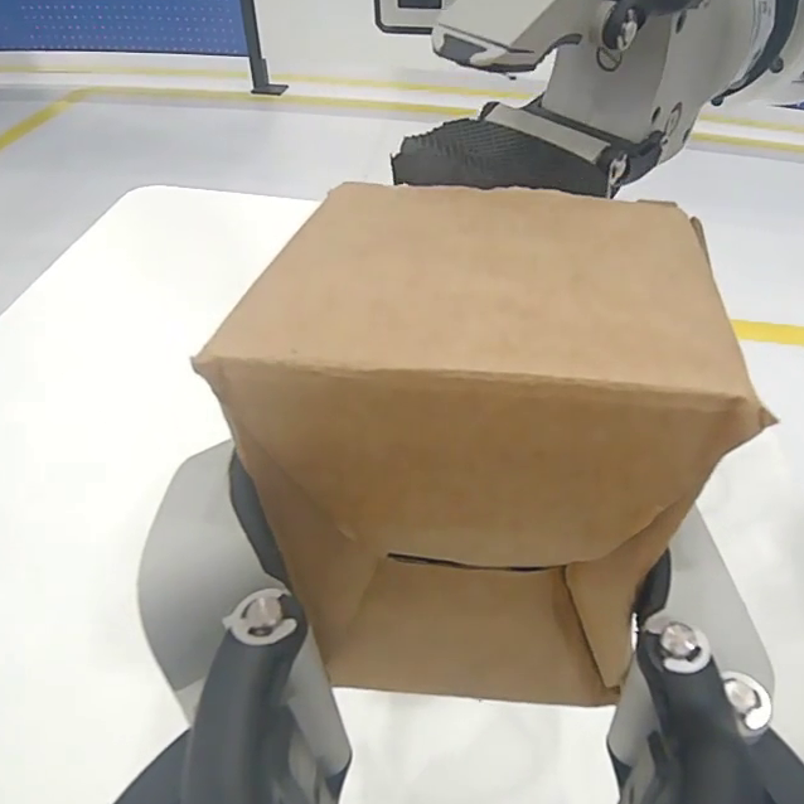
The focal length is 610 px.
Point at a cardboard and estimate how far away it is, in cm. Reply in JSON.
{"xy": [478, 401], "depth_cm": 8.1}
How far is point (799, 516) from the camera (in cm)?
39.5
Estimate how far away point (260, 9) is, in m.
2.492
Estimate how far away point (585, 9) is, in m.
0.141
